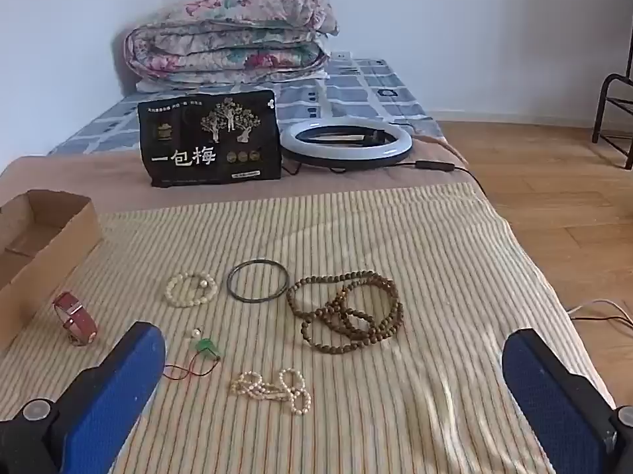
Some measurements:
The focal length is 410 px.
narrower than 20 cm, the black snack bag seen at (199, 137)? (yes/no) Yes
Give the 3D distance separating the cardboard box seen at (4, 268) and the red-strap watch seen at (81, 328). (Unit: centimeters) 25.0
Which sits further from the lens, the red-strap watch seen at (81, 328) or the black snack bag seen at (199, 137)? black snack bag
